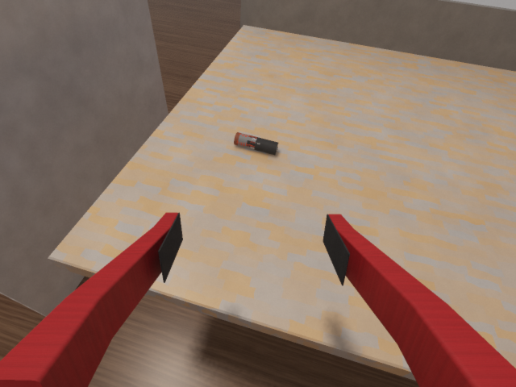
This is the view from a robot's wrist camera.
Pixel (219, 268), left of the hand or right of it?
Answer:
Left!
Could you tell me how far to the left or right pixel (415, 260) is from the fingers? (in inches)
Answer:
Best guess: 7.9 in to the right.
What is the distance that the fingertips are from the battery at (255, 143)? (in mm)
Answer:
Looks like 273 mm.
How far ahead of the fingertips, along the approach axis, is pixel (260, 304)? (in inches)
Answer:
Approx. 2.5 in.
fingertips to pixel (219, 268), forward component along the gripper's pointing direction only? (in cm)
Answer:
9.5 cm.
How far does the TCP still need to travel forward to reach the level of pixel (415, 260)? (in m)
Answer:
It's 0.124 m.
